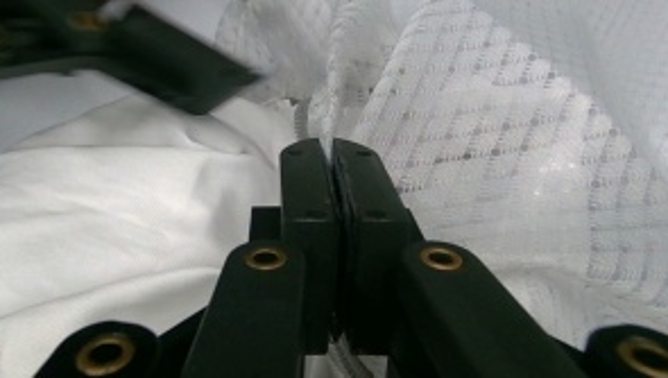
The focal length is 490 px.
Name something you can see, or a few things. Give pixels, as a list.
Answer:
- garment [87,207]
- mesh bag [526,96]

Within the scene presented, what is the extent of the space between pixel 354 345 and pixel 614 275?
0.432 ft

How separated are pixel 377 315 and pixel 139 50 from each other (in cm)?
8.3

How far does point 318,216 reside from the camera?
81 mm

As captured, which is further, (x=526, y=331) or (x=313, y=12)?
(x=313, y=12)

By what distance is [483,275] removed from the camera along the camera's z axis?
71mm

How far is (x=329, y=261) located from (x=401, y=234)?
0.49 inches

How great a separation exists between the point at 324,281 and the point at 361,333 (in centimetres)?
1.1

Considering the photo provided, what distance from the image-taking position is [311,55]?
197mm

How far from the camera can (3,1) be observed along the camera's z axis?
9.4 centimetres

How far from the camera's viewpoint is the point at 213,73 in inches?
5.13

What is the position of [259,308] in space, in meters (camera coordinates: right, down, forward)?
(-0.009, 0.015, 0.061)

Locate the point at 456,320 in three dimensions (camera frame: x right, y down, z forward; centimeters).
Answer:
(1.4, 1.6, 6.2)

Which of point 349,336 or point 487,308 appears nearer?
point 487,308

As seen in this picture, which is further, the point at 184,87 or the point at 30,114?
the point at 30,114

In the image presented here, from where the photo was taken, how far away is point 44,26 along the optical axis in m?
0.098

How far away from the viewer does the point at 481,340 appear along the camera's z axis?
0.058 m

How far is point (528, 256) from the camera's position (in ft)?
0.598
